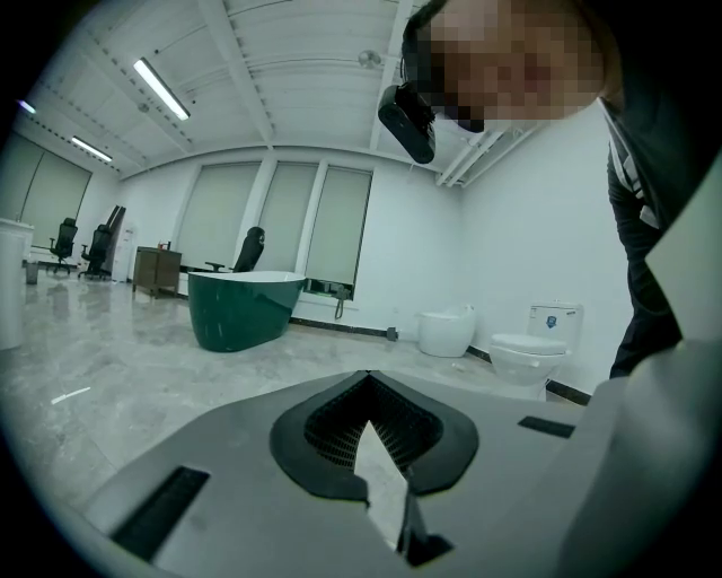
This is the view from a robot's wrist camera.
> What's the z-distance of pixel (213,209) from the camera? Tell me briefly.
Measured from the camera, pixel (213,209) is 2.24 meters away.
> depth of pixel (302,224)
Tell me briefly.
Pixel (302,224) appears at a camera distance of 2.42 meters.
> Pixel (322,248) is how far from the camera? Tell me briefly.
Judging by eye, pixel (322,248) is 2.45 meters from the camera.
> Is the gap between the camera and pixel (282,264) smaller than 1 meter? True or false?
False.
